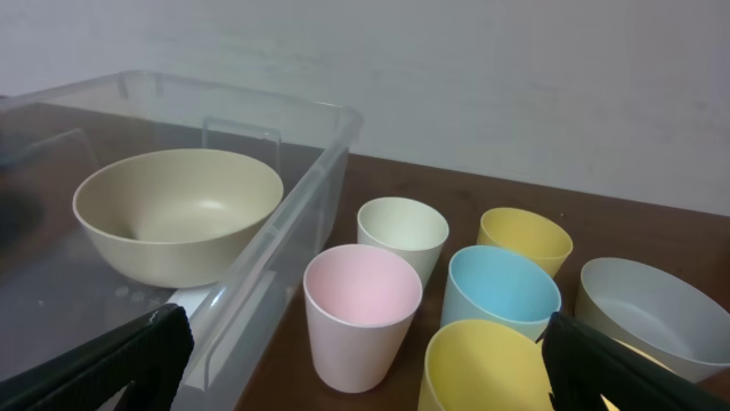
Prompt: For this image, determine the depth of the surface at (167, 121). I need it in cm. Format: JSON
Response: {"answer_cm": 42.5}

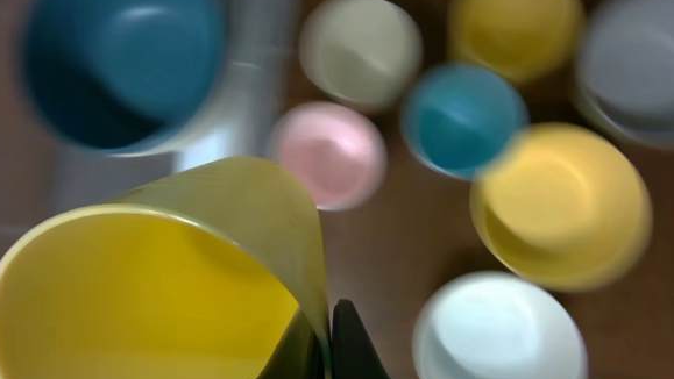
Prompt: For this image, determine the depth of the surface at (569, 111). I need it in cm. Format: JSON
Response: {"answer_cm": 33.5}

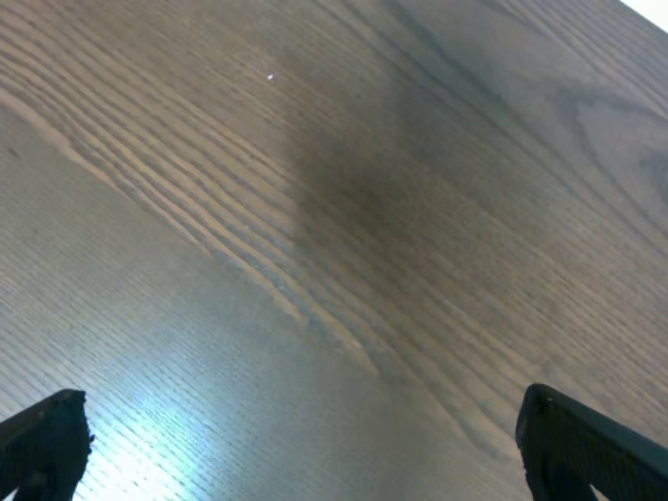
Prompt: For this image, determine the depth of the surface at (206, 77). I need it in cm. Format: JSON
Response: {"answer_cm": 31.5}

